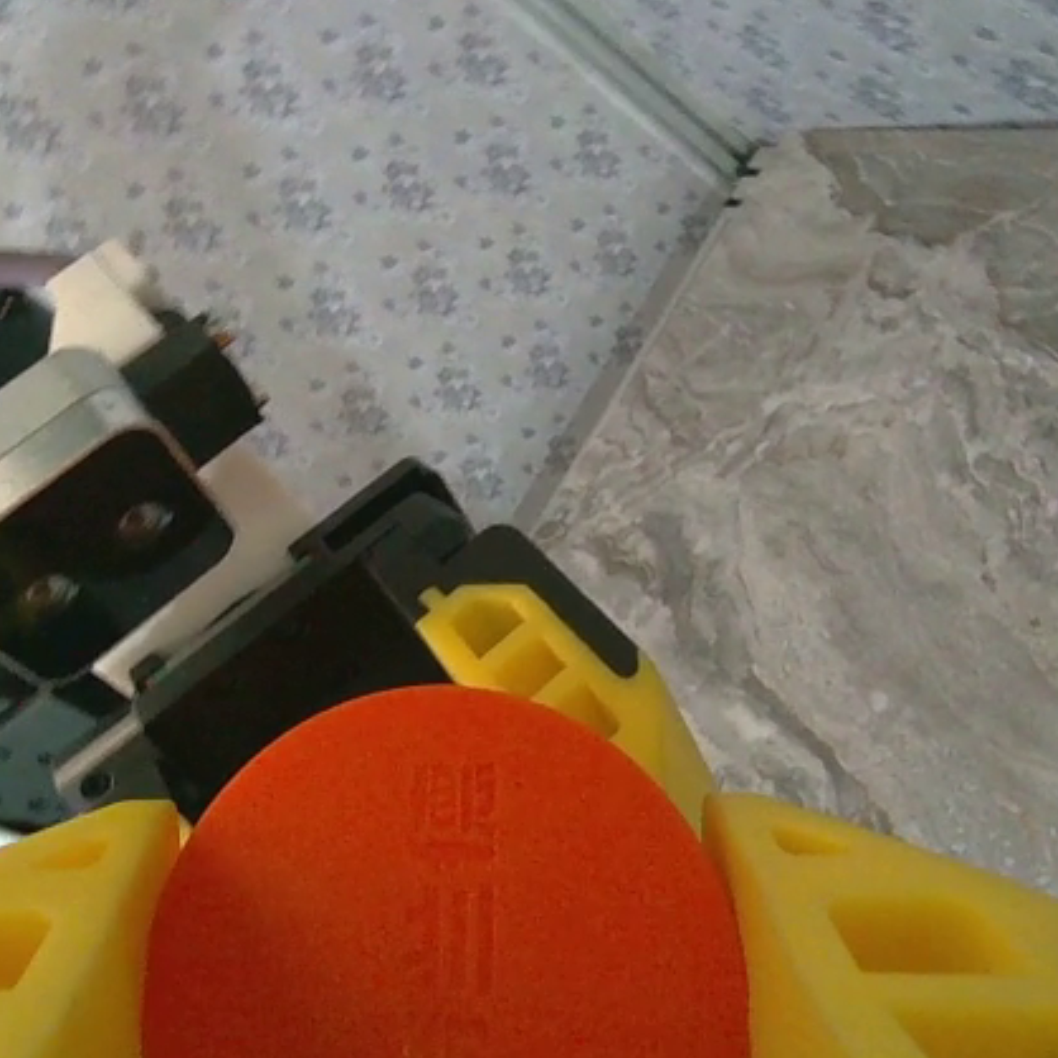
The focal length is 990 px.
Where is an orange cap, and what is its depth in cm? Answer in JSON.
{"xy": [441, 889], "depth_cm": 7.9}
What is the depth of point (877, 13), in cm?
58.6
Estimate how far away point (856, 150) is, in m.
0.715
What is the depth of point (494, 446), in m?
0.887
